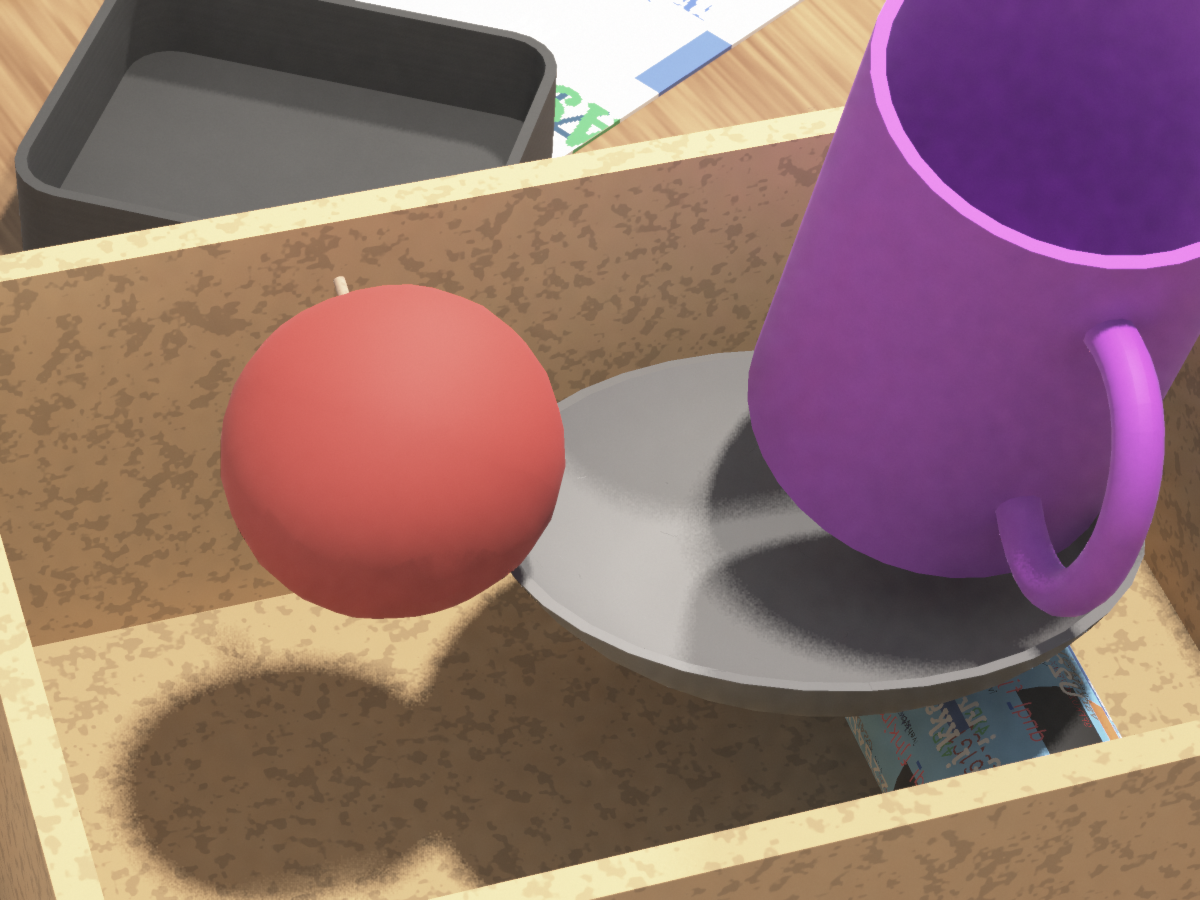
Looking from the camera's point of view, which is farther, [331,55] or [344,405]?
[331,55]

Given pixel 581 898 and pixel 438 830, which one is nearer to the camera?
pixel 581 898

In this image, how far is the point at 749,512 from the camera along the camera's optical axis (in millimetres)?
780

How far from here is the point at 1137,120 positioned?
0.71 metres

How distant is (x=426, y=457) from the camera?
66.4cm

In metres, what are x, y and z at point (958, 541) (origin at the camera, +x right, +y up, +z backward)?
(0.075, -0.019, -0.714)

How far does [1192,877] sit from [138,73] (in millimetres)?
421

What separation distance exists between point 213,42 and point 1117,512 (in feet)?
1.31

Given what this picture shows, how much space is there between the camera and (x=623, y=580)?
752 mm

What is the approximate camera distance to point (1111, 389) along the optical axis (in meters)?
0.64

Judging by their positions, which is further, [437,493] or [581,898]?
[437,493]

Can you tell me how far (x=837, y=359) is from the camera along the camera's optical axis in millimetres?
691

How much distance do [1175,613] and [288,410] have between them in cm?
26.6

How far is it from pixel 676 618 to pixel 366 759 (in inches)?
3.66

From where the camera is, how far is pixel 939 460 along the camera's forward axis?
692 mm

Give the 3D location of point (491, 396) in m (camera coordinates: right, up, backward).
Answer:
(-0.021, 0.011, -0.672)

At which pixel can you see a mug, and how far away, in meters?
[977,326], 0.655 meters

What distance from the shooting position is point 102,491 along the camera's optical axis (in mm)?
780
